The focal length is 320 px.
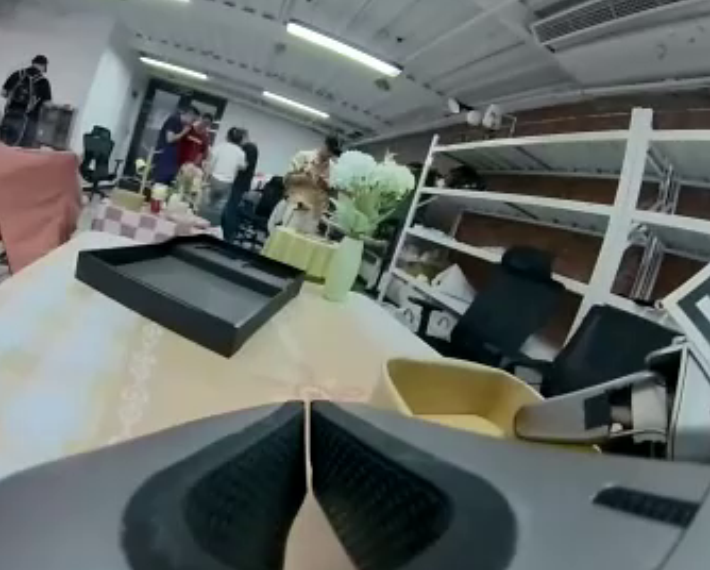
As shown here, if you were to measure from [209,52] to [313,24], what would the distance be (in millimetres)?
2288

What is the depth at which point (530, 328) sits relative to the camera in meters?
1.490

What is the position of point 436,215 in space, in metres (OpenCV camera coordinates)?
(0.913, -0.747, 3.495)

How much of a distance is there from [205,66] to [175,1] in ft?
5.125

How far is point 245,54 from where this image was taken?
12.350ft

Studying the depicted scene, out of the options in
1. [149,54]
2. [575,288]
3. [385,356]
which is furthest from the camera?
[149,54]

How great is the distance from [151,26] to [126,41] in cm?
67.5

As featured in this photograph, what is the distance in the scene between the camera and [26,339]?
0.177m

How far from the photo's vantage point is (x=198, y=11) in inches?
106.26

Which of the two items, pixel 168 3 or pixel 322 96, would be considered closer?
pixel 168 3

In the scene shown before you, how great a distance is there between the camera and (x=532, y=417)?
0.210 m

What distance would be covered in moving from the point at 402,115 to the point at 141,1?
4.089 meters

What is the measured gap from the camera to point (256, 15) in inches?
106.22

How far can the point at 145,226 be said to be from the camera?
132.0cm

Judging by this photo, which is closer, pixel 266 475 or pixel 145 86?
pixel 266 475

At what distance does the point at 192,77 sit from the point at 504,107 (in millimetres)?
4538

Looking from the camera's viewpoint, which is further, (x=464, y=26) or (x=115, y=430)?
(x=464, y=26)

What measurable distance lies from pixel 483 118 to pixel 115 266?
292.6 cm

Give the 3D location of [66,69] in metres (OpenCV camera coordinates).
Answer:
(-3.948, -2.969, 2.786)

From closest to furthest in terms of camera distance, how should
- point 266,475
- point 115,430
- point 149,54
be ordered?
point 266,475 → point 115,430 → point 149,54

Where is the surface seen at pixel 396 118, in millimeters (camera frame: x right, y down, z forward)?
(739, -2697, 4855)

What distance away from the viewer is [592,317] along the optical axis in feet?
4.370

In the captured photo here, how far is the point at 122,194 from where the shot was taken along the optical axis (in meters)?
1.286
